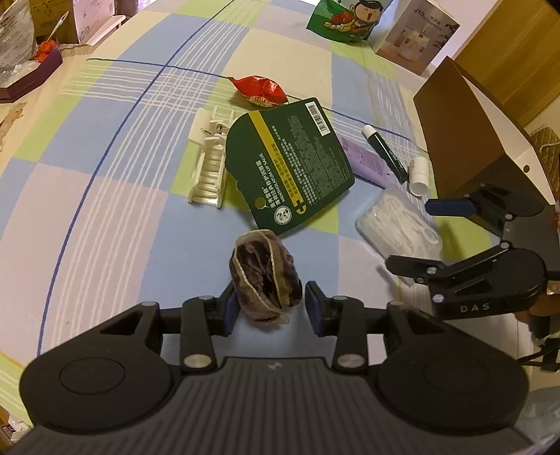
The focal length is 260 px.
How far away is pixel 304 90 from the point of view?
0.992 feet

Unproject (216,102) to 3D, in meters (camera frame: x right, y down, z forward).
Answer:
(-0.062, -0.127, 0.251)

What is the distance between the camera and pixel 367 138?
0.294m

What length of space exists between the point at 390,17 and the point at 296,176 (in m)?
0.476

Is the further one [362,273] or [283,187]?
[362,273]

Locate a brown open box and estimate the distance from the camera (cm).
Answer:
[466,140], 25.4 cm

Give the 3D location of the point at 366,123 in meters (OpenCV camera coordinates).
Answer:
(0.121, -0.132, 0.312)

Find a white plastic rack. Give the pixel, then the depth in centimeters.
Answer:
(210, 161), 19.0 centimeters

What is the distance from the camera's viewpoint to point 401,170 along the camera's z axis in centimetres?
28.0

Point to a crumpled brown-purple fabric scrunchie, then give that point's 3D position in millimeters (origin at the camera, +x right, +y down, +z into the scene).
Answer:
[265, 275], at (-5, 27, 132)

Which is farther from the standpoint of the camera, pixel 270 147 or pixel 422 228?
pixel 422 228

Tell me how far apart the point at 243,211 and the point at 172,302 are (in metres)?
0.089

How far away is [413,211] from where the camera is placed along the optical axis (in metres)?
0.253

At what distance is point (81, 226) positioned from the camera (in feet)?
0.526

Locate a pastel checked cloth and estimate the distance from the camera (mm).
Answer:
[105,196], 176 mm

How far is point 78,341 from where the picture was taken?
0.181 feet

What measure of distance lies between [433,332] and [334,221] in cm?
16.2

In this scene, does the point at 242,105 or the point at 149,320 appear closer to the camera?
the point at 149,320

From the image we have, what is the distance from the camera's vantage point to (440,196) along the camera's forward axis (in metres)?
0.293

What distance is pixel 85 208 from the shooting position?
0.549ft

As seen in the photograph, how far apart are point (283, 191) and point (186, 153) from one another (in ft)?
0.313
